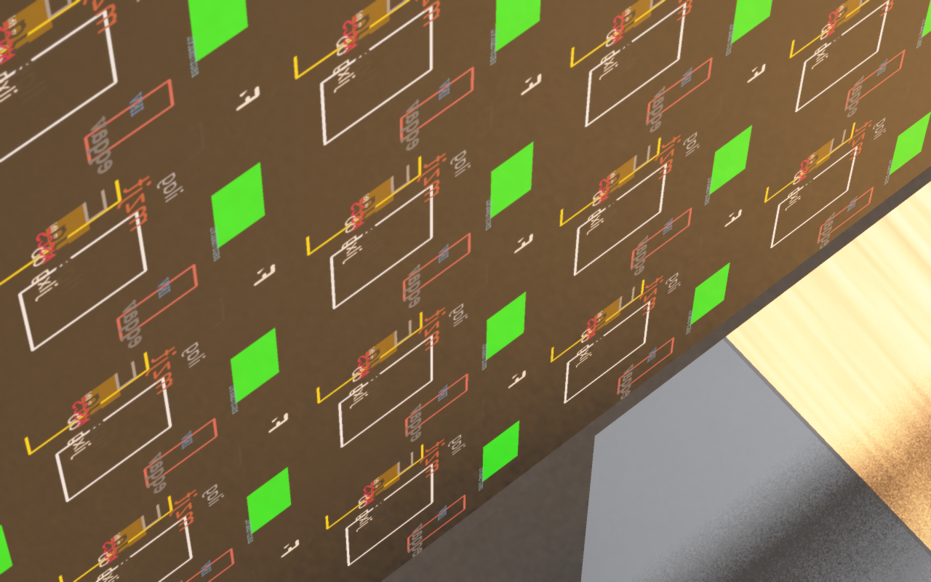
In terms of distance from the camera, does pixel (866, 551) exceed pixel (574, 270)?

Yep.

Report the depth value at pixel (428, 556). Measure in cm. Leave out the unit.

79.6

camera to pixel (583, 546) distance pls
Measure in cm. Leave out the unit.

90.6

